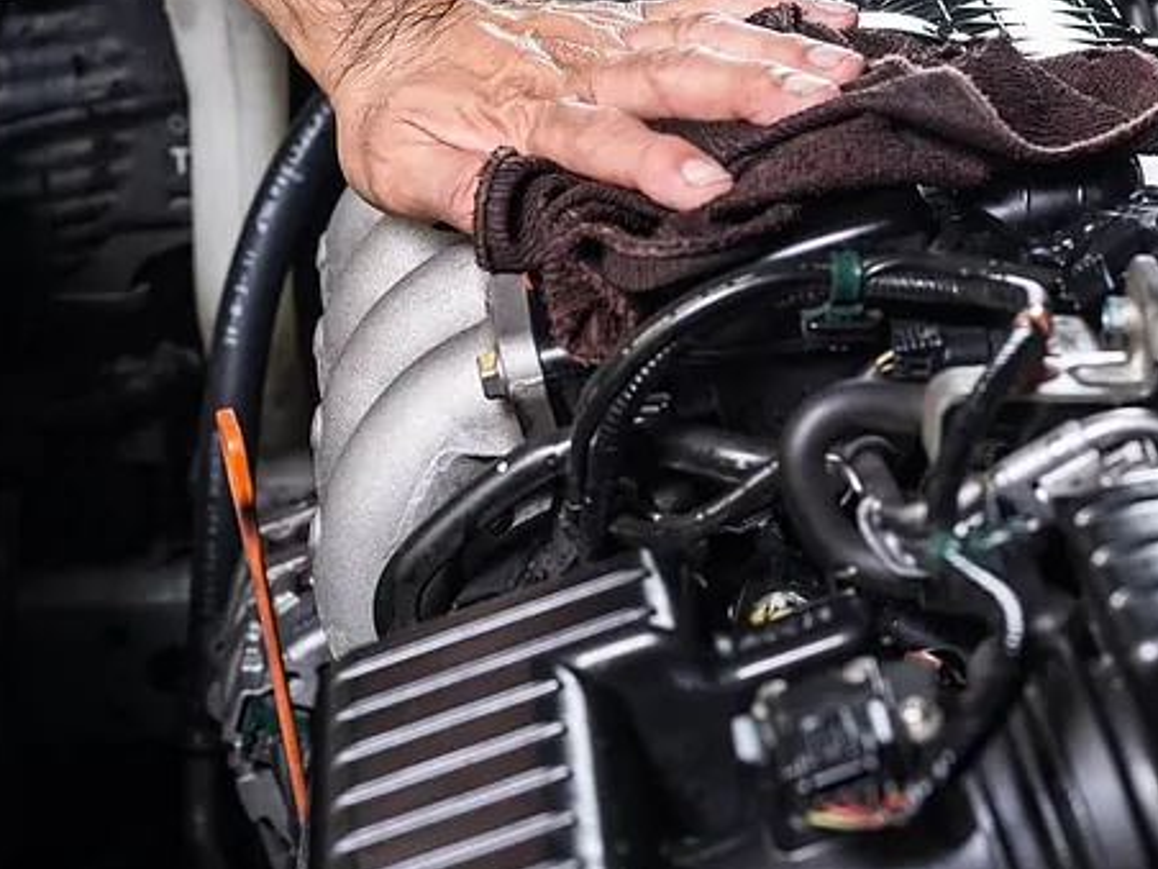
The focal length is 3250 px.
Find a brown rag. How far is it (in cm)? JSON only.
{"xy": [805, 165], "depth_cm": 95.0}
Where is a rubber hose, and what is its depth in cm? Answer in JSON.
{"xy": [239, 388], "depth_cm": 124.7}
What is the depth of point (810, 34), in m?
1.031
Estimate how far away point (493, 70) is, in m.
1.042
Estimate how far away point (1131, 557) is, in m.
0.826
